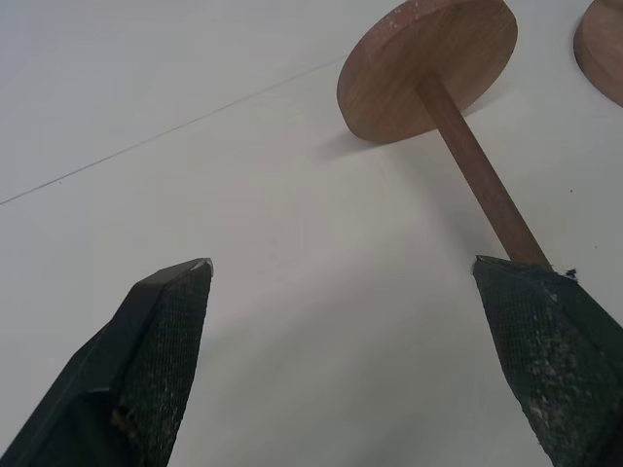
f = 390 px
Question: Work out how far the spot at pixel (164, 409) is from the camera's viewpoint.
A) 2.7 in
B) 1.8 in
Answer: A

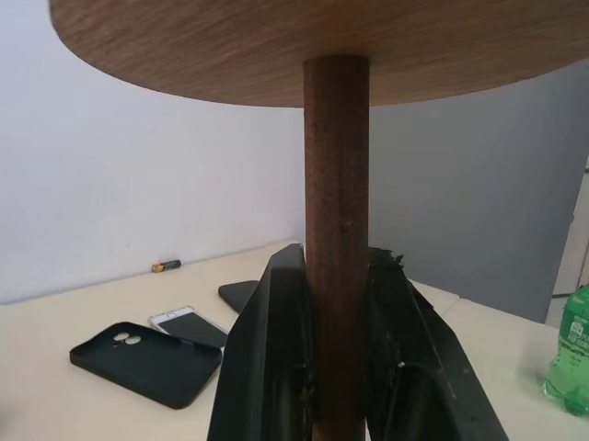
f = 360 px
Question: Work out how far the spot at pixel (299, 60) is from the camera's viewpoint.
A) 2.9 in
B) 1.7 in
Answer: A

